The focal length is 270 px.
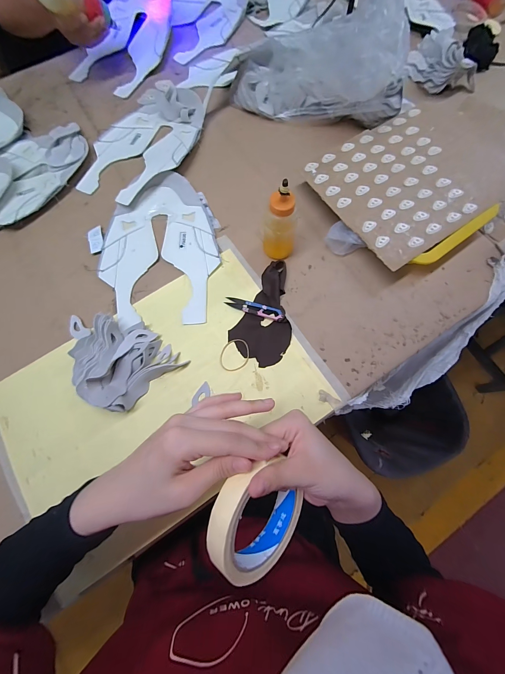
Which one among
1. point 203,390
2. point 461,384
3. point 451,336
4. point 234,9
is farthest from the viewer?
point 461,384

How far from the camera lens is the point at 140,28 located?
591 mm

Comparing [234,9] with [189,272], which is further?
[234,9]

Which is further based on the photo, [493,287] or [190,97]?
[190,97]

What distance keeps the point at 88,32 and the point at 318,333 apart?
0.691m

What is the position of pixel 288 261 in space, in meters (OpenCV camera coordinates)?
(0.061, -0.129, 0.458)

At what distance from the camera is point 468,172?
1.479ft

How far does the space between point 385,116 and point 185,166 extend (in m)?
0.380

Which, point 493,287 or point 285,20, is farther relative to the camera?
point 285,20

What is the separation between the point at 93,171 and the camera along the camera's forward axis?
510mm

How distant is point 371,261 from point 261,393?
0.942ft

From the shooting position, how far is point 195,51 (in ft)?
1.960

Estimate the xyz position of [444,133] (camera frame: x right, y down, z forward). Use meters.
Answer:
(0.342, -0.362, 0.479)

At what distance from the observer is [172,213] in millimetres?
476

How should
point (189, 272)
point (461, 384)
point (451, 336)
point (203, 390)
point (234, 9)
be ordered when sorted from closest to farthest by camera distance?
point (203, 390), point (189, 272), point (451, 336), point (234, 9), point (461, 384)

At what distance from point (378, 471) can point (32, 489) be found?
28.64 inches

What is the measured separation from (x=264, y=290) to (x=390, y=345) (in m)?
0.215

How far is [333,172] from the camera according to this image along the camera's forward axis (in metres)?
0.456

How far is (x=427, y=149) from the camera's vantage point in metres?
0.465

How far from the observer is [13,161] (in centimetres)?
50.0

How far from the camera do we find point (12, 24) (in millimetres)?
550

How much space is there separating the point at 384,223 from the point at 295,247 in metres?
0.142

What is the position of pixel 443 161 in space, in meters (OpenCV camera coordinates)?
(0.326, -0.299, 0.459)
